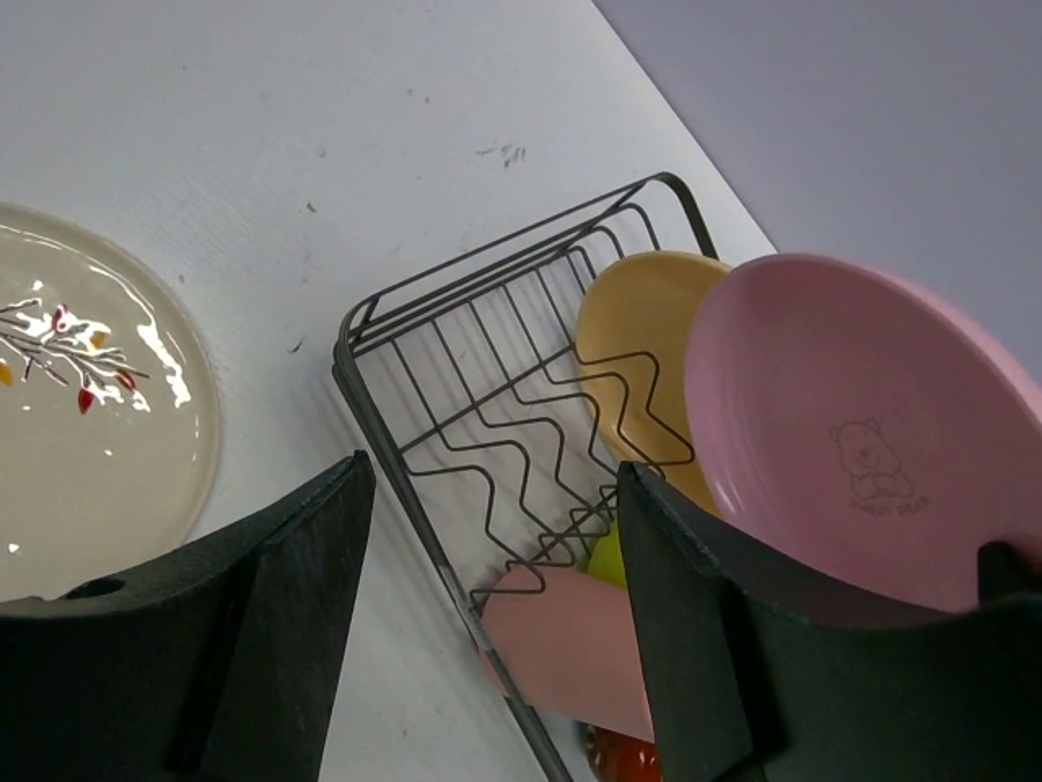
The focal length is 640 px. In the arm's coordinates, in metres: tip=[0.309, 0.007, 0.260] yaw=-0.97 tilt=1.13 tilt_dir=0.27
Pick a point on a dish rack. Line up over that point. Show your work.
Dish rack: at (458, 362)
Going straight down, the gripper lands at: (253, 478)
Offset right in the picture ≈ 0.124 m
Offset up in the picture ≈ 0.080 m
Picture right, in the arm's axes = (cos(yaw), sin(yaw)) = (cos(-0.97), sin(-0.97)) = (0.565, -0.825)
Picture up, in the arm's axes = (-sin(yaw), cos(yaw)) = (0.825, 0.565)
Move = offset right × picture right + offset up × picture up = 0.124 × (0.565, -0.825) + 0.080 × (0.825, 0.565) = (0.136, -0.057) m
New position = tip + move = (0.309, 0.007) + (0.136, -0.057) = (0.445, -0.050) m
Length of the move = √(0.136² + (-0.057)²) = 0.147 m
Lined up before the move (within 0.02 m)? 0.147 ≥ 0.02, so no
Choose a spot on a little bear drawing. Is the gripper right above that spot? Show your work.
Little bear drawing: at (870, 460)
Going straight down, the gripper lands at: (253, 478)
Offset right in the picture ≈ 0.197 m
Offset up in the picture ≈ 0.011 m
Picture right, in the arm's axes = (cos(yaw), sin(yaw)) = (cos(-0.97), sin(-0.97)) = (0.565, -0.825)
Picture up, in the arm's axes = (-sin(yaw), cos(yaw)) = (0.825, 0.565)
Move = offset right × picture right + offset up × picture up = 0.197 × (0.565, -0.825) + 0.011 × (0.825, 0.565) = (0.120, -0.156) m
New position = tip + move = (0.309, 0.007) + (0.120, -0.156) = (0.429, -0.149) m
Length of the move = √(0.120² + (-0.156)²) = 0.197 m
Lined up (within 0.02 m)? 0.197 ≥ 0.02, so no
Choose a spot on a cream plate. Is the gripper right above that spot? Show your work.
Cream plate: at (109, 416)
Going straight down, the gripper lands at: (253, 478)
Offset right in the picture ≈ -0.071 m
Offset up in the picture ≈ 0.029 m
Picture right, in the arm's axes = (cos(yaw), sin(yaw)) = (cos(-0.97), sin(-0.97)) = (0.565, -0.825)
Picture up, in the arm's axes = (-sin(yaw), cos(yaw)) = (0.825, 0.565)
Move = offset right × picture right + offset up × picture up = -0.071 × (0.565, -0.825) + 0.029 × (0.825, 0.565) = (-0.016, 0.075) m
New position = tip + move = (0.309, 0.007) + (-0.016, 0.075) = (0.293, 0.082) m
Length of the move = √((-0.016)² + 0.075²) = 0.077 m
Lined up (within 0.02 m)? 0.077 ≥ 0.02, so no
